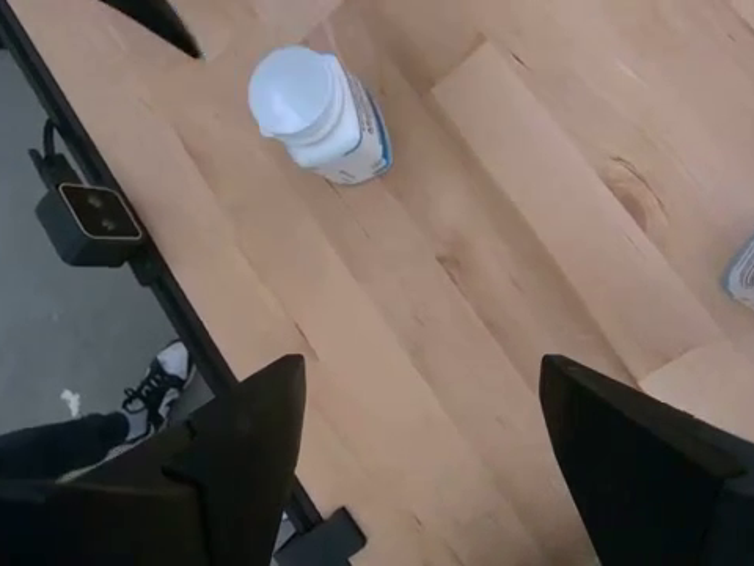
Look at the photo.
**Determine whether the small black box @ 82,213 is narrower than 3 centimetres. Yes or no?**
no

